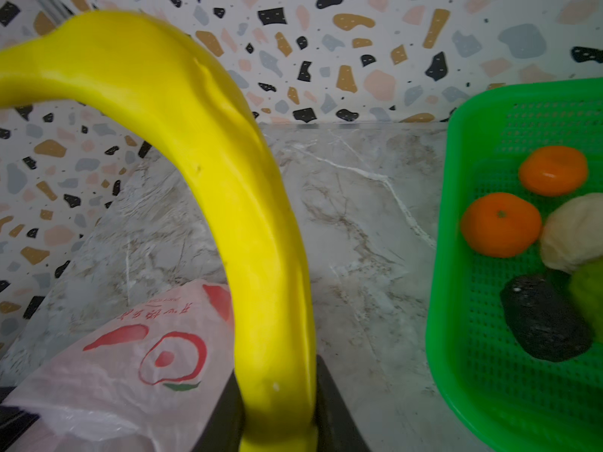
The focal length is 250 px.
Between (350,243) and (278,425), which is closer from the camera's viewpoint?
(278,425)

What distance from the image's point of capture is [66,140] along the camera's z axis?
1.962ft

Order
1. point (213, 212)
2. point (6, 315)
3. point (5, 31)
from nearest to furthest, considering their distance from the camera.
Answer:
point (213, 212), point (5, 31), point (6, 315)

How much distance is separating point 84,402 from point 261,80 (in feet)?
1.861

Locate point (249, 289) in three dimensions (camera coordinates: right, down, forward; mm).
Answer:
(-13, 15, 63)

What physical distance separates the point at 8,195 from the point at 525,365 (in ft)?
3.134

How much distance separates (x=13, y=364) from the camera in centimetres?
48.7

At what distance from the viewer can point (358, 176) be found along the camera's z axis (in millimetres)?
468

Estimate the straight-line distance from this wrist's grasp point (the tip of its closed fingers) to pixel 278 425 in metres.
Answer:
0.031

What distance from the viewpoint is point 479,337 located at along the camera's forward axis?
0.306 meters

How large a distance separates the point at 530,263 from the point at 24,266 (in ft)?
3.230

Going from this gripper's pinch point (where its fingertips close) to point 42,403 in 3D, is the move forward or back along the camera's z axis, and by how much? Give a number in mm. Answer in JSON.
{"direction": "forward", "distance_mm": 111}

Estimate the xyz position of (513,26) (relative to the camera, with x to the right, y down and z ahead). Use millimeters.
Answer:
(279, -247, 361)

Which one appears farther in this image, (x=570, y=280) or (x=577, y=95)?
(x=577, y=95)

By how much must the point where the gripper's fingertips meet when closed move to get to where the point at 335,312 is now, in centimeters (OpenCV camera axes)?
(5.4, 6.4, 27.0)

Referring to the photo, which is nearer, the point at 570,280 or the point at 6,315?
the point at 570,280

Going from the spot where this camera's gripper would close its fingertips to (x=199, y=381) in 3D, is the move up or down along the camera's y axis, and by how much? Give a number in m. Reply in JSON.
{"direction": "down", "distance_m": 0.076}

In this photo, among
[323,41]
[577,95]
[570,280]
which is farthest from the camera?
[323,41]

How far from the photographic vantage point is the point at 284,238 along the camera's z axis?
2.46 inches

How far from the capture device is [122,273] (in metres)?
0.518

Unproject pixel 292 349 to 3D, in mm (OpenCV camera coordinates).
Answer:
(-3, 29, 63)

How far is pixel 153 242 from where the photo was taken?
53.6cm

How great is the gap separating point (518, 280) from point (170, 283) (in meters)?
0.511

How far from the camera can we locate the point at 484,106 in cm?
34.8

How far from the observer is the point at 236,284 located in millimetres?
64

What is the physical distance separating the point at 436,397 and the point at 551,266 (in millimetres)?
184

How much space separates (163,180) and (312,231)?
0.448m
